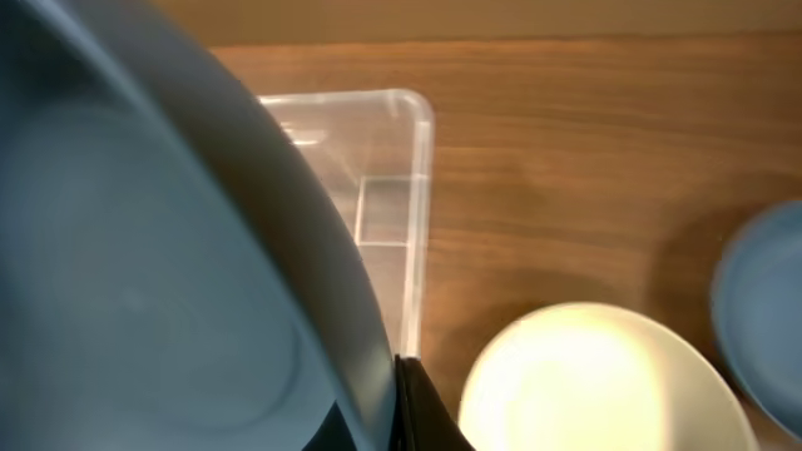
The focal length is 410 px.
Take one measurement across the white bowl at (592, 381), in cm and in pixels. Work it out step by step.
Real size ≈ 18.3 cm
Edge pixels: (469, 377), (719, 377)
Size in pixels = 719 − 469 = 250 px
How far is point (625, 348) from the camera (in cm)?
33.8
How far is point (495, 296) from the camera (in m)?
0.383
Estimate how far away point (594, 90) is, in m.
0.429
